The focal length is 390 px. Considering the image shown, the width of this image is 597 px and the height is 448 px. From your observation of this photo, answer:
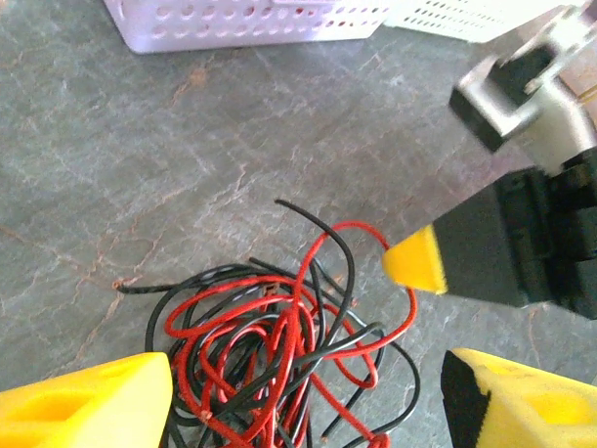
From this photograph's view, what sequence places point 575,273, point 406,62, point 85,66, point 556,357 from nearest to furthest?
point 575,273 < point 85,66 < point 556,357 < point 406,62

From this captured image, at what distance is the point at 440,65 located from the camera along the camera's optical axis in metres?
0.43

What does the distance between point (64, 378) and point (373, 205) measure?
0.25 meters

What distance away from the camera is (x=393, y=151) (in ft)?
1.09

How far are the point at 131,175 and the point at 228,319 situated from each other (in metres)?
0.10

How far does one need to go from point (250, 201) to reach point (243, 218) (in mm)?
13

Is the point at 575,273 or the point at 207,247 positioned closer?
the point at 575,273

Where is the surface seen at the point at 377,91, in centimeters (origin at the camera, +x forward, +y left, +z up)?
(35.5, -7.3, 12.2)

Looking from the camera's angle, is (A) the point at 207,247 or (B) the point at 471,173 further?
(B) the point at 471,173

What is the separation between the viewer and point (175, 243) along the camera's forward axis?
212 millimetres

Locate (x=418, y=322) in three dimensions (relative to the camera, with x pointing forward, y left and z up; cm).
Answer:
(27.3, -8.6, -7.0)

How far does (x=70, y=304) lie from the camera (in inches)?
6.99

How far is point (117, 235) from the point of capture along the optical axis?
199 mm

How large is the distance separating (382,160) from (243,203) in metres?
0.14

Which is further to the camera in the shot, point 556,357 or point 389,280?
point 556,357

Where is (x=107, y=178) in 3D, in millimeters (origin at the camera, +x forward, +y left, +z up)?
(208, 103, 25)

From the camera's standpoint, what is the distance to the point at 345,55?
35.3cm

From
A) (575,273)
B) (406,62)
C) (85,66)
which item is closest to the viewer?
(575,273)

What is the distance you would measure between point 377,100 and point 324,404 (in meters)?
0.26

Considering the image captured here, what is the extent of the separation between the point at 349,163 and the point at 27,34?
0.22 m

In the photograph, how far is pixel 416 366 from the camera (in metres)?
0.26

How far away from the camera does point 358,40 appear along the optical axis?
0.37 metres

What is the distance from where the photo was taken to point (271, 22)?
0.28m
